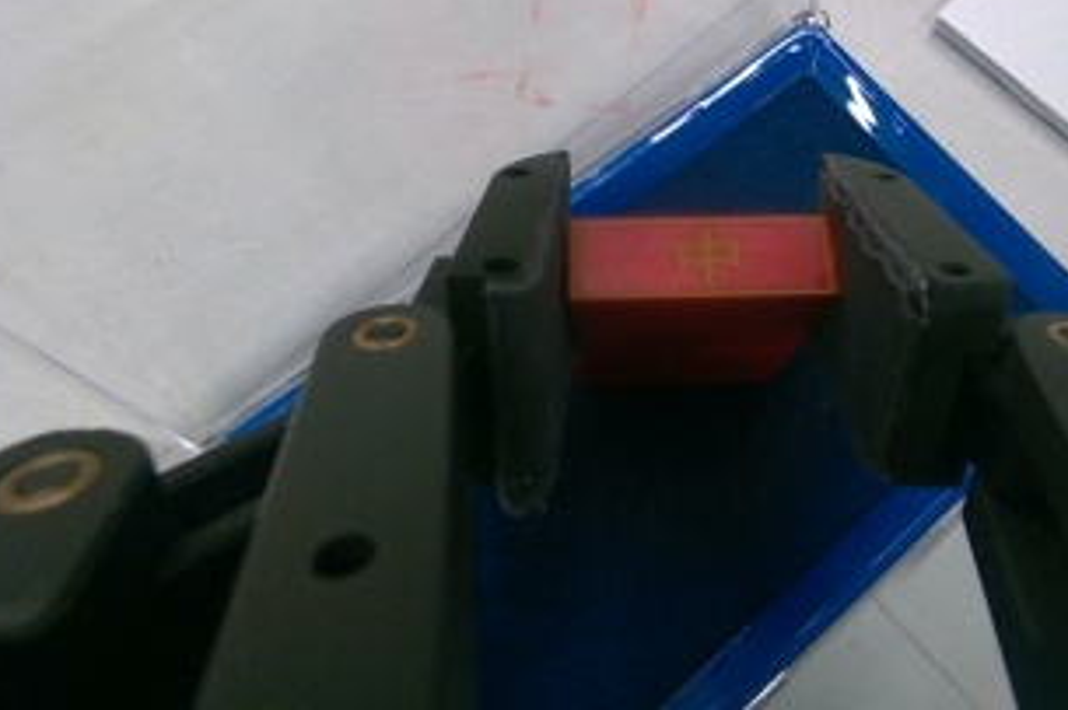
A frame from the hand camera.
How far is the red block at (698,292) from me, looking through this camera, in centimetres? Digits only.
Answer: 9.9
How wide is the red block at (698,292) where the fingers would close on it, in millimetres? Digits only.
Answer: 35
